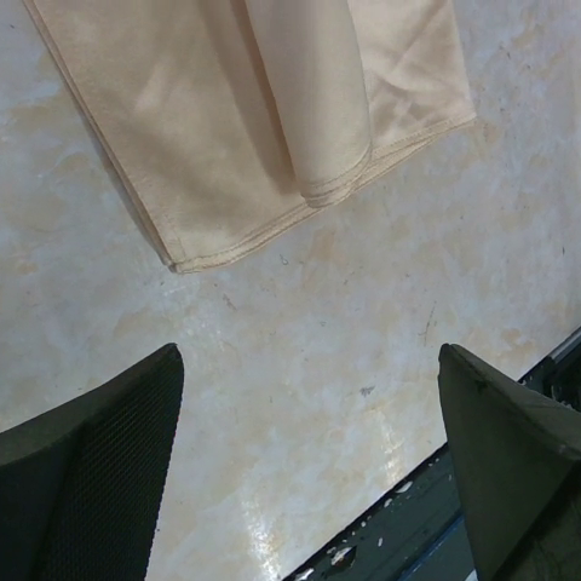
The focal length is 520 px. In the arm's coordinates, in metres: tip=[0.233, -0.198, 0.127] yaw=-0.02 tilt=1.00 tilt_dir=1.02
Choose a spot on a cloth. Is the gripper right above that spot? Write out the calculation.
Cloth: pixel (258, 102)
Going straight down, the gripper lands at: (155, 321)
Error right in the image ≈ 0.050 m
Error up in the image ≈ 0.106 m
Image right, in the arm's axes = (cos(yaw), sin(yaw)) = (cos(-0.02), sin(-0.02)) = (1.000, -0.020)
Image up, in the arm's axes = (-sin(yaw), cos(yaw)) = (0.020, 1.000)
Move = error right × image right + error up × image up = 0.050 × (1.000, -0.020) + 0.106 × (0.020, 1.000) = (0.052, 0.105) m
Goal = tip + move = (0.233, -0.198) + (0.052, 0.105) = (0.285, -0.093) m
Length of the move = √(0.052² + 0.105²) = 0.117 m
Lined up (within 0.02 m)? 0.117 ≥ 0.02, so no
